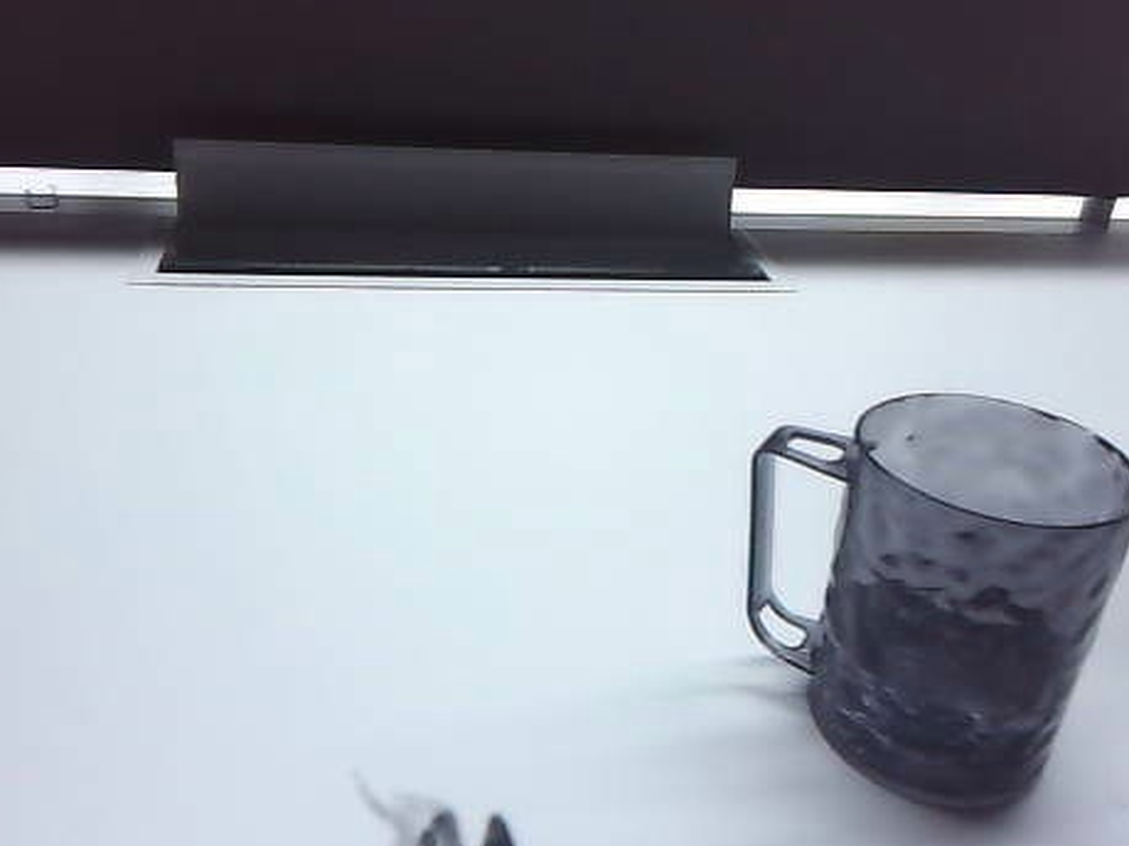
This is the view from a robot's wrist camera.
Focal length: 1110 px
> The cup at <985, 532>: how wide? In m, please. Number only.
0.101
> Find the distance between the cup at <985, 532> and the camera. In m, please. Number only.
0.283
